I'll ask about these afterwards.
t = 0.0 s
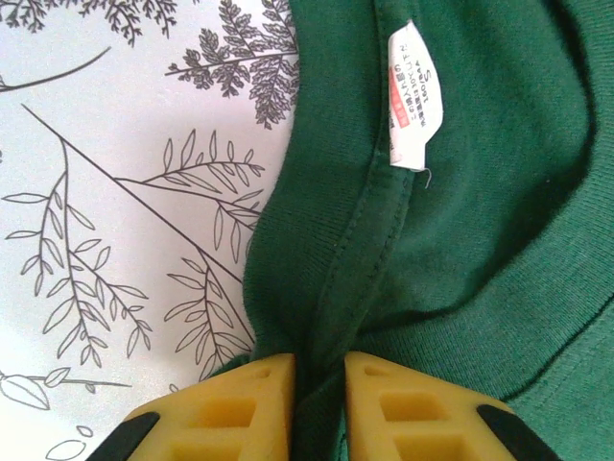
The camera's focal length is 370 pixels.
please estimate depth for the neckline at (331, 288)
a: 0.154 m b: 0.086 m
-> b
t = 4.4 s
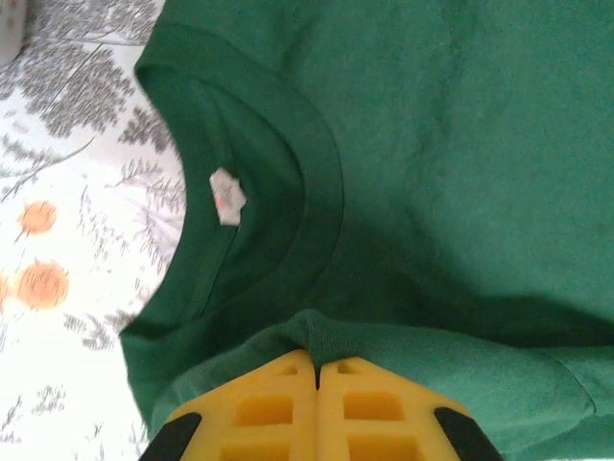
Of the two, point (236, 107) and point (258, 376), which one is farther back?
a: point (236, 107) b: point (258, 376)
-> a
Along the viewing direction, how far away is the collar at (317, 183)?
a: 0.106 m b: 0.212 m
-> b
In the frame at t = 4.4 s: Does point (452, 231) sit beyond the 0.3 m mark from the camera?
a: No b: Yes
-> a
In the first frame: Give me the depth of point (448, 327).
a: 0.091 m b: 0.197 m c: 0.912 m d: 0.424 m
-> a
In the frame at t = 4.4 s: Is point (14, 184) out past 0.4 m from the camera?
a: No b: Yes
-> a
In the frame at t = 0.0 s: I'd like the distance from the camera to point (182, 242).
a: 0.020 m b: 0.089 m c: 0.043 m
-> b
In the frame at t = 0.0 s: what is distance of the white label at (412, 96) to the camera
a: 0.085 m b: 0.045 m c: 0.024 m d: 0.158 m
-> a
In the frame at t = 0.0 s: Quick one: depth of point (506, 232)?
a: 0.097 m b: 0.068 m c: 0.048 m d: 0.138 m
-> a
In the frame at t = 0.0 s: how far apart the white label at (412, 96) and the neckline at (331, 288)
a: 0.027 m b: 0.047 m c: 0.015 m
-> b
